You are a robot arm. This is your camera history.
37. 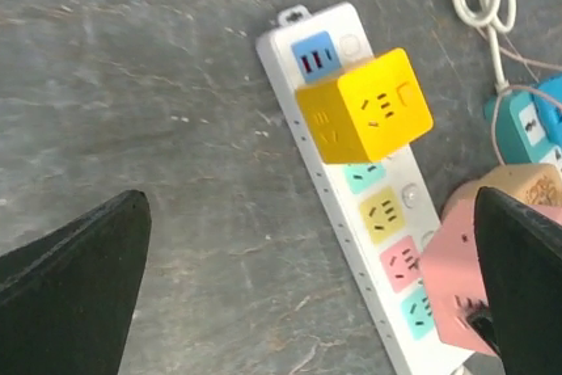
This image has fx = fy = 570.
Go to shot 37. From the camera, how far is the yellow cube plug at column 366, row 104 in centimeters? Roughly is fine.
35 cm.
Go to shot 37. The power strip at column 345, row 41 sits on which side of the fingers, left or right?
Right.
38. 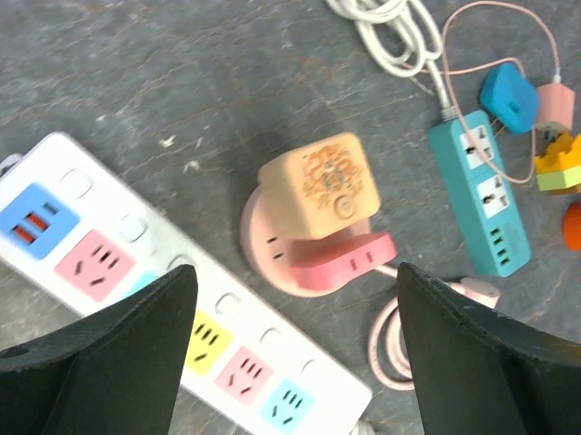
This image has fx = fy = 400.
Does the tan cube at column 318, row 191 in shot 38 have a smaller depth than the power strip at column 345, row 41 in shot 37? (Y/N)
Y.
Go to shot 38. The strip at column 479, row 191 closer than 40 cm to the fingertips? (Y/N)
Y.
